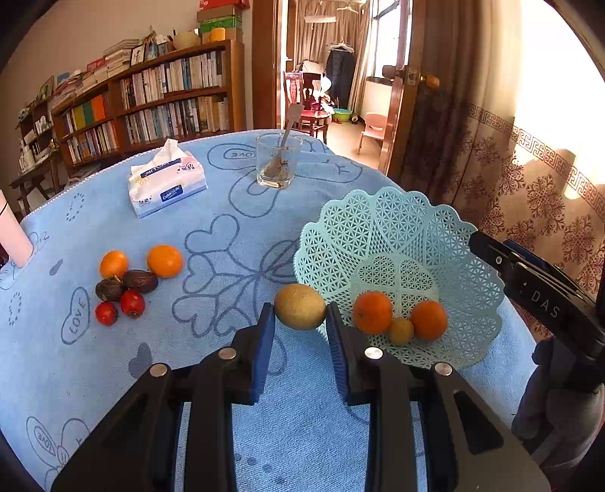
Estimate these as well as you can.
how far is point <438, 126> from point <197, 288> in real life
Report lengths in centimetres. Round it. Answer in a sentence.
Measured point to point, point <197, 288> and point <438, 126> are 104 centimetres apart.

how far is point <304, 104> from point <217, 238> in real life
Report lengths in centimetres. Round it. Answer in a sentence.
Measured point to point, point <217, 238> and point <304, 104> are 298 centimetres apart.

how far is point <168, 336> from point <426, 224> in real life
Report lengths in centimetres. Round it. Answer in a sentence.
Measured point to point, point <426, 224> and point <168, 336> are 31 centimetres apart.

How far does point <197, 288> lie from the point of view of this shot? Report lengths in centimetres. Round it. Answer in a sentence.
The z-distance from the camera to point <197, 288> is 23 centimetres.

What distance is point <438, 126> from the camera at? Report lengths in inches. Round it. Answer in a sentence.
Point <438, 126> appears at a camera distance of 30 inches.

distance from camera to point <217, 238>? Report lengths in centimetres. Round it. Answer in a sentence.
The camera sees point <217, 238> at a depth of 27 centimetres.

